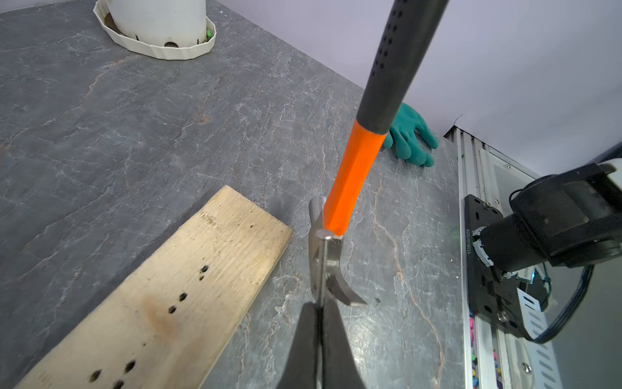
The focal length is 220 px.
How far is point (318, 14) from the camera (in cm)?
45.3
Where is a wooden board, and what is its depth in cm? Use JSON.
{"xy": [168, 295], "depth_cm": 15.2}
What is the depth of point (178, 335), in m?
0.142
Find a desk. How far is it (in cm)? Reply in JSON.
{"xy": [101, 118], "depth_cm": 25.2}
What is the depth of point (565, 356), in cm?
27.2
